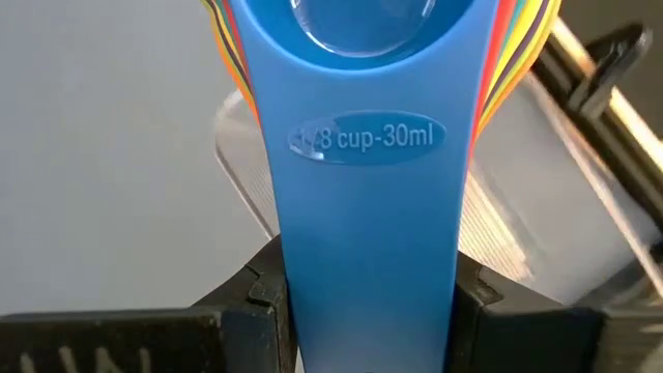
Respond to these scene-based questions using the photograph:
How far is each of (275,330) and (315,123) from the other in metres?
0.038

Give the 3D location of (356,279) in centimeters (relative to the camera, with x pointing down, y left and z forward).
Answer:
(1.9, -0.5, 7.0)

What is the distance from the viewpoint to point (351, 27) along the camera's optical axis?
62mm

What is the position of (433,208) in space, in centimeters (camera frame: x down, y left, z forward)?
(0.4, -1.9, 6.3)

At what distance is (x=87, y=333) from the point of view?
33 millimetres

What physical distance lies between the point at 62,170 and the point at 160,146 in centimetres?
9.3

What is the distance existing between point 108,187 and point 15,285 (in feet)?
0.406

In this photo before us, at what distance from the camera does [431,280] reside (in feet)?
0.223

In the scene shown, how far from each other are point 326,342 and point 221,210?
0.803ft

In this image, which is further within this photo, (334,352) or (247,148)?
(247,148)

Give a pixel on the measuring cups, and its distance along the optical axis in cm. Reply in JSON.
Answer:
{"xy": [365, 41], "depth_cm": 6.2}

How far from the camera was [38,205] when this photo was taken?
0.304 metres

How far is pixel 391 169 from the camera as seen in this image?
2.37 inches

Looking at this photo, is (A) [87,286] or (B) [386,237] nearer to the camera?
(B) [386,237]

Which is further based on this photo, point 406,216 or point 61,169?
point 61,169

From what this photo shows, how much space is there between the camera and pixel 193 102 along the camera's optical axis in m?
0.303

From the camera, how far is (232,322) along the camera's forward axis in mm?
40

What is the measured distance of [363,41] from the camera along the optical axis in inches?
2.45
